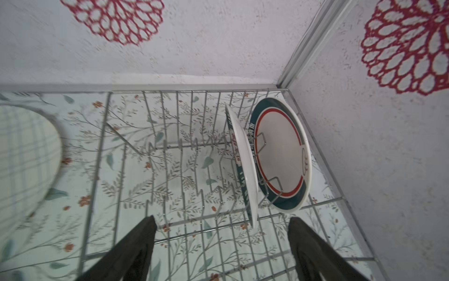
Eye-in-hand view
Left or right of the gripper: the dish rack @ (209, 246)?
left
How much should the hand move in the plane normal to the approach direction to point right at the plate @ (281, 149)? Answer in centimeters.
9.8 right, then 4.9 down
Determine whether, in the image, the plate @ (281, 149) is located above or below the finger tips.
above
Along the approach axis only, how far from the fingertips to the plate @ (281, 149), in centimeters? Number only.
16.9
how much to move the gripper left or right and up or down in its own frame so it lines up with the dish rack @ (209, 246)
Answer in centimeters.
2.4 left, then 19.2 down
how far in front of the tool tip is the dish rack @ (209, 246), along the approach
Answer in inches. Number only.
4.1
